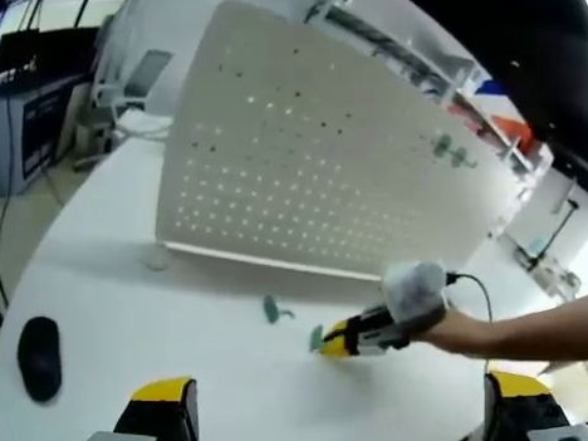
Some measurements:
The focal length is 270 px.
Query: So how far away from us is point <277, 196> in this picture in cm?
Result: 39.8
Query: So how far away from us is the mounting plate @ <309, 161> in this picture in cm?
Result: 37.5
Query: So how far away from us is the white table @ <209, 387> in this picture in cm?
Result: 24.7
